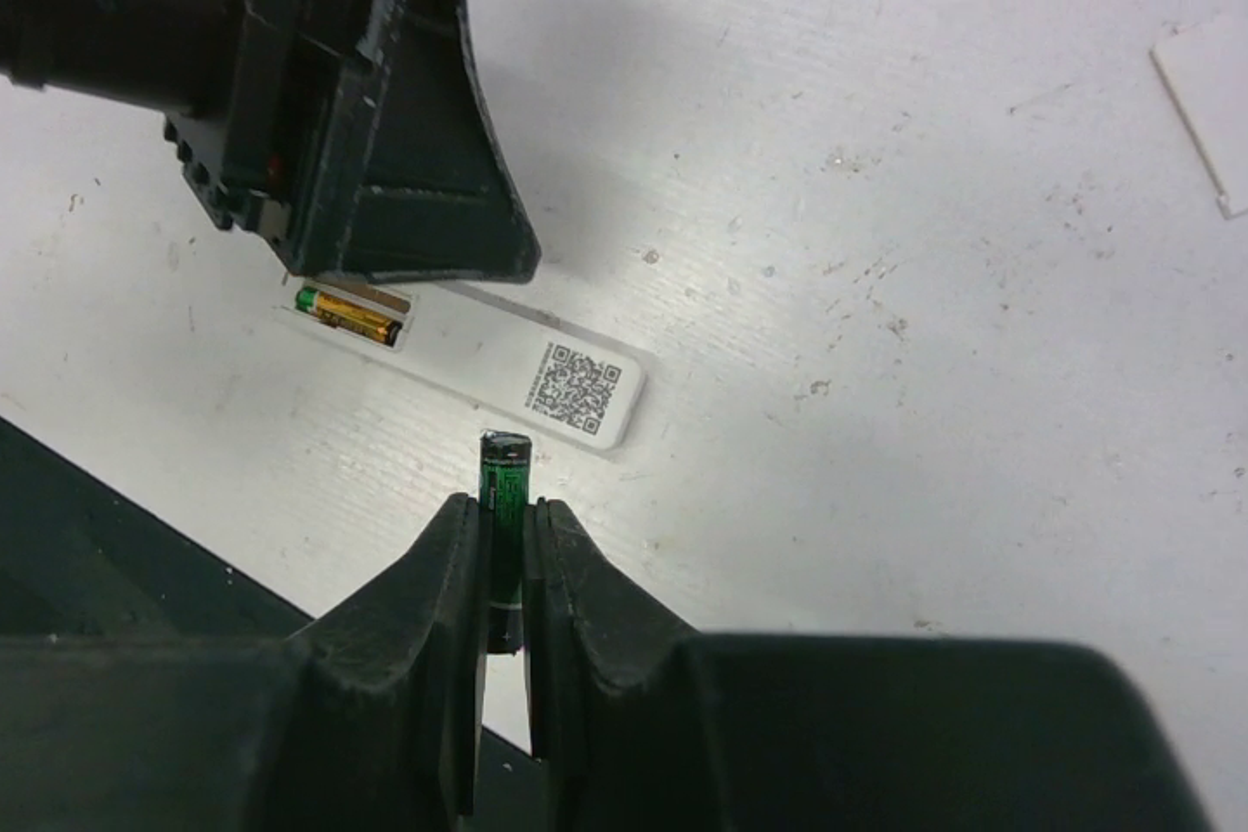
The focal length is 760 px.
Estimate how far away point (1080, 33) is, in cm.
25.0
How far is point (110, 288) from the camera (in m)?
0.344
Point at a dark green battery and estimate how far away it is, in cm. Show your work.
Position in the image: (501, 446)
Edges: (499, 652), (506, 434)
Apparent size = sqrt((506 - 499)^2 + (652 - 434)^2) = 218 px
Physical size: about 4.3 cm
Distance from the camera = focal length * physical size / apparent size = 760 * 4.3 / 218 = 15.0 cm
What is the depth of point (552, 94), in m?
0.294
